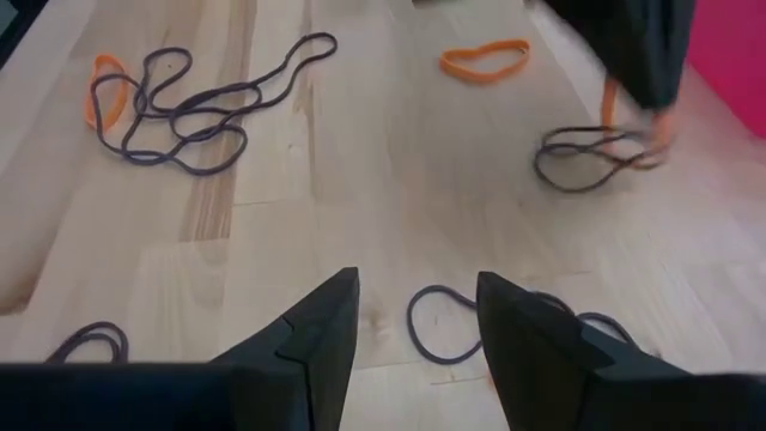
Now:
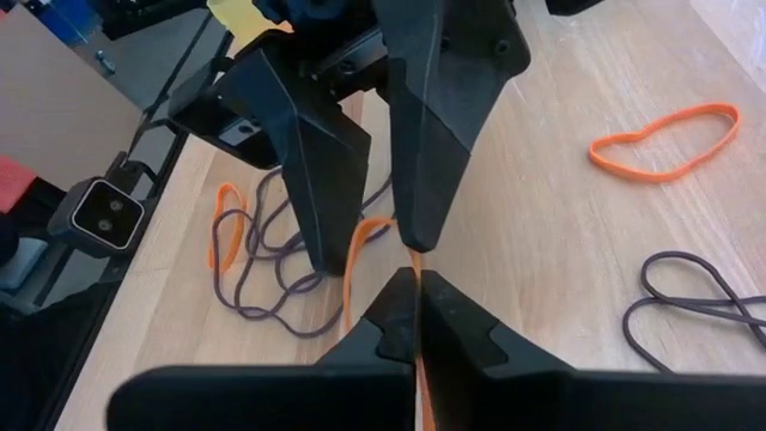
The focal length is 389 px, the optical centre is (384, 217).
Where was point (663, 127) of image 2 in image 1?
[488, 51]
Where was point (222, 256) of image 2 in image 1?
[103, 113]
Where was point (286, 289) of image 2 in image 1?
[183, 138]
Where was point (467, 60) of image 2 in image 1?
out of view
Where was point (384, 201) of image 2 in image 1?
[277, 81]
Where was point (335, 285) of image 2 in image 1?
[231, 136]
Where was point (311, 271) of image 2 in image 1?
[208, 126]
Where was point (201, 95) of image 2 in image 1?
moved
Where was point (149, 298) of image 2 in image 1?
[2, 148]
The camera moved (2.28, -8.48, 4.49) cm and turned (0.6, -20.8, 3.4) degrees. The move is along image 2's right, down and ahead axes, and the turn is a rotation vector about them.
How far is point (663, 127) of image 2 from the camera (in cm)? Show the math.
Match in image 1: (488, 51)
Lens distortion: small
With the camera's turn undone = (488, 51) rotated by (-0.6, 20.8, -3.4) degrees = (650, 14)
Disparity in y = 14 − 127 = -113 px
Pixels from centre = 14 − 217 = -203 px
Depth = (focal length × move down − pixels from centre × move ahead) / disparity = (389 × (-8.48) − (-203) × 4.49) / (-113) = (-3298.72 − (-911.47)) / (-113) = -2387.25 / (-113) = 21.1 cm
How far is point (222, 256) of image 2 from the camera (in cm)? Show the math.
Match in image 1: (103, 113)
Lens distortion: small
With the camera's turn undone = (103, 113) rotated by (-0.6, 20.8, -3.4) degrees = (275, 144)
Disparity in y = 144 − 256 = -112 px
Pixels from centre = 144 − 217 = -73 px
Depth = (focal length × move down − pixels from centre × move ahead) / disparity = (389 × (-8.48) − (-73) × 4.49) / (-112) = (-3298.72 − (-327.77)) / (-112) = -2970.95 / (-112) = 26.5 cm
